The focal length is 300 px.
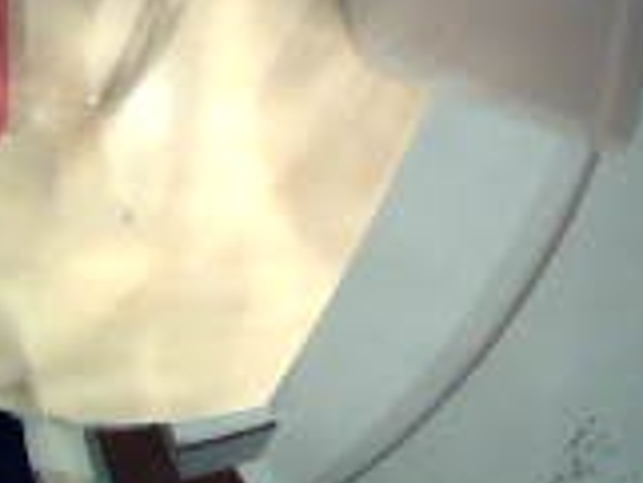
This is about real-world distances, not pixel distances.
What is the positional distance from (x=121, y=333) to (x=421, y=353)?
2.448 ft

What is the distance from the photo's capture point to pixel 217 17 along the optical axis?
0.148 metres

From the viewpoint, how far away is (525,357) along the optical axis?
24.37 inches

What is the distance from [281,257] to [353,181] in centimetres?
10.7

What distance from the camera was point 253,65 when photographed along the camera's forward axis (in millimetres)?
181

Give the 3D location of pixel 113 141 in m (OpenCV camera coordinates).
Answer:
(-0.137, -0.054, 0.166)

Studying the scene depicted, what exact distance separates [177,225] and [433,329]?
73.7 cm

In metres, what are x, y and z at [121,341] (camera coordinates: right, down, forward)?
(-0.192, 0.113, 0.274)

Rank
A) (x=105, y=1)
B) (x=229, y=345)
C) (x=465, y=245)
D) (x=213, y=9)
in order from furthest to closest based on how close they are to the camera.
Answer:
(x=465, y=245) > (x=229, y=345) > (x=213, y=9) > (x=105, y=1)

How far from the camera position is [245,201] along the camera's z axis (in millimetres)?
251

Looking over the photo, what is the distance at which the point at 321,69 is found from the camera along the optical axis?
21.0cm

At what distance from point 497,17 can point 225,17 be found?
16.4 centimetres

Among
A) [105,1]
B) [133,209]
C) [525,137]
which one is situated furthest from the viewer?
[525,137]

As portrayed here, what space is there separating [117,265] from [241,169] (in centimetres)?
12.9

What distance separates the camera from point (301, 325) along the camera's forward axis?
1.373 feet

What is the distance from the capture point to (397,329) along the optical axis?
876mm

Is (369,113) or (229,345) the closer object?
(369,113)

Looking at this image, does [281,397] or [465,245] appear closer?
[465,245]

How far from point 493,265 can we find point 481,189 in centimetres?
18.5

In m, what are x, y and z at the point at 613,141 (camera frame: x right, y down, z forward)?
(0.148, -0.035, 0.106)

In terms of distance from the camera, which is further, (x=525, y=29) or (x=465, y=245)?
(x=465, y=245)

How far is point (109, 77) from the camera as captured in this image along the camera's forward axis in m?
0.140

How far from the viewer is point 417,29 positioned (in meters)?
0.140
